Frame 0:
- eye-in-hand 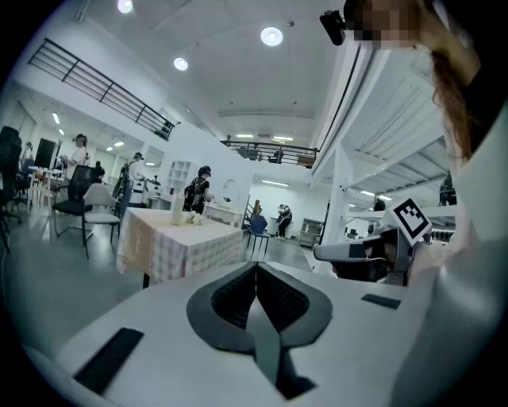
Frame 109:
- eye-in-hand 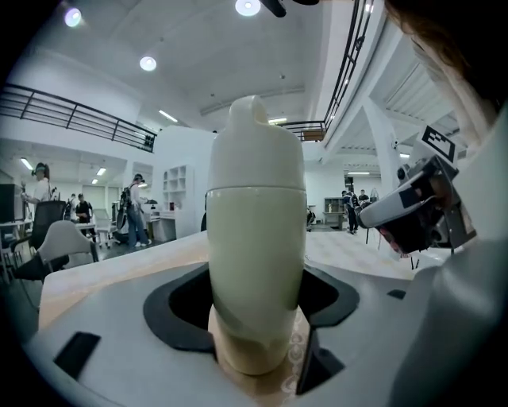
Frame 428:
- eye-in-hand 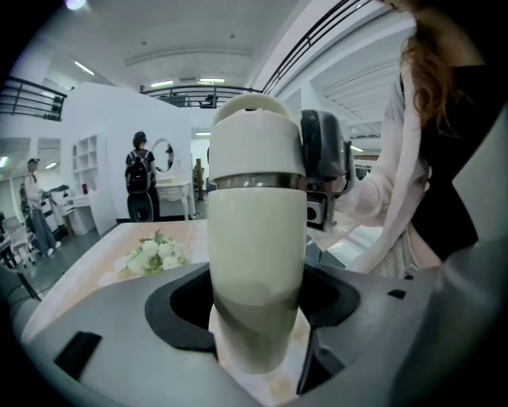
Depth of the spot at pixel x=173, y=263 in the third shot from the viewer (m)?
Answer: 0.24 meters
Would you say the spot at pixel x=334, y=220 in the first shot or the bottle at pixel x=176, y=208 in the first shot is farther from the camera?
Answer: the spot at pixel x=334, y=220 in the first shot
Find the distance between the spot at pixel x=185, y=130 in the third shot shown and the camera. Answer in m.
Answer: 1.88 meters
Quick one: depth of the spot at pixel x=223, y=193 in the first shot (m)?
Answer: 3.21 meters
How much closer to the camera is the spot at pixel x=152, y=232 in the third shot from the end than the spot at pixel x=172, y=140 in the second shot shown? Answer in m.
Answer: 2.53 meters
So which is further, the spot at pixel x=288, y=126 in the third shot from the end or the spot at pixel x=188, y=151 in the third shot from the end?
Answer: the spot at pixel x=288, y=126 in the third shot from the end
